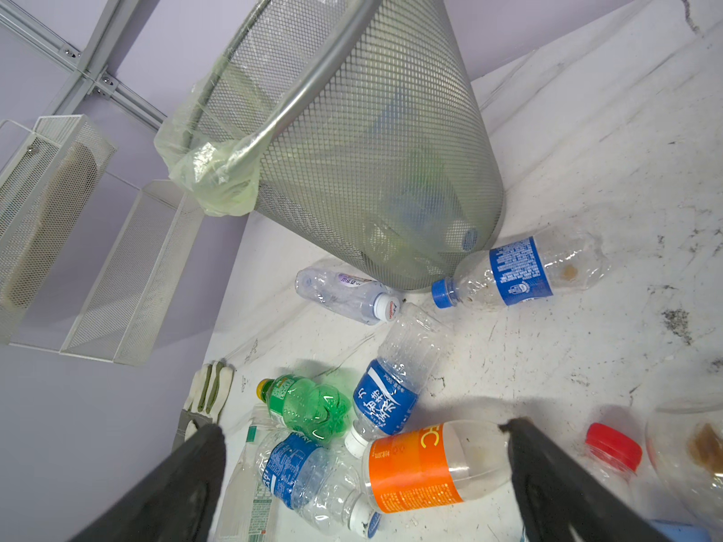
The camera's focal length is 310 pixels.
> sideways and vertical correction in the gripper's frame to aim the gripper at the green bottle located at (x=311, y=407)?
The alignment correction needed for the green bottle located at (x=311, y=407) in the gripper's own frame is 58 millimeters to the left and 227 millimeters down.
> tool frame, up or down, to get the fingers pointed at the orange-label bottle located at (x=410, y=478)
In gripper coordinates, the vertical direction toward the orange-label bottle located at (x=410, y=478) is down.
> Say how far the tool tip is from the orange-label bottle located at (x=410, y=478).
Estimated at 218 millimeters.
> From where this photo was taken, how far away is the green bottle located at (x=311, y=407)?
370 millimeters from the camera.
